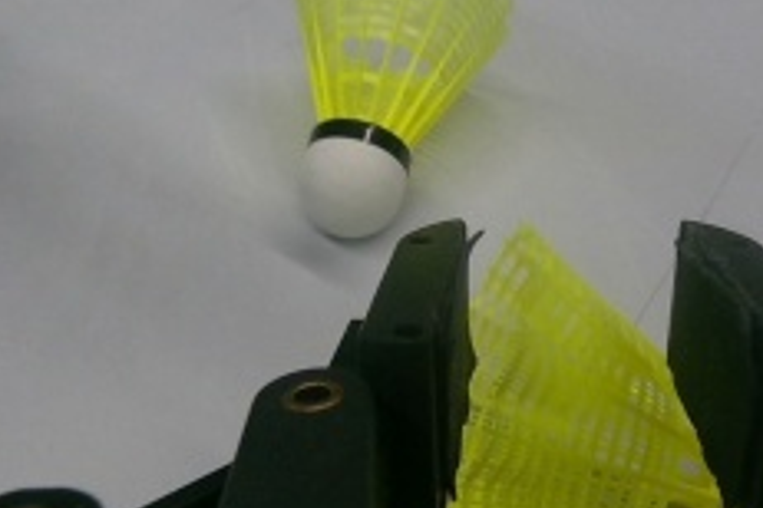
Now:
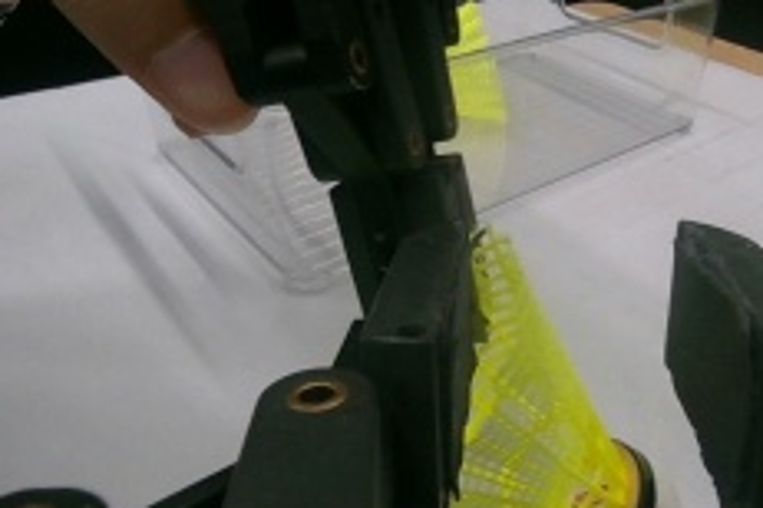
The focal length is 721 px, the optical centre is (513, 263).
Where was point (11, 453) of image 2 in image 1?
out of view
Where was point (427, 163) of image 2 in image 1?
moved
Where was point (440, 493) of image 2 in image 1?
on the gripper
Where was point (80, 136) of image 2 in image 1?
out of view
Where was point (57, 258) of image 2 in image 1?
out of view
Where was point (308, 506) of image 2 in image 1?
on the gripper
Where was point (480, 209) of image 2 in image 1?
out of view
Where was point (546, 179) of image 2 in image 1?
out of view
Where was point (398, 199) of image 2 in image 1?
out of view
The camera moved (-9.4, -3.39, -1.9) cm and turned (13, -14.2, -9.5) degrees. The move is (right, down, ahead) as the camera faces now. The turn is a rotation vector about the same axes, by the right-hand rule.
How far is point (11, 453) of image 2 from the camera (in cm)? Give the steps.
In image 1: out of view, so can't triangulate
Depth by eye ≈ 20.5 cm
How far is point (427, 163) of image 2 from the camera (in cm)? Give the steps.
In image 1: it moved, so can't triangulate
Depth by eye ≈ 13.8 cm
